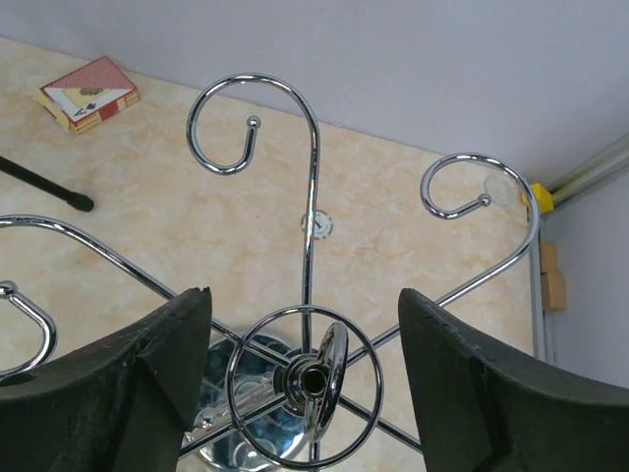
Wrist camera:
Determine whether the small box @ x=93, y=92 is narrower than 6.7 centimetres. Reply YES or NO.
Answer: NO
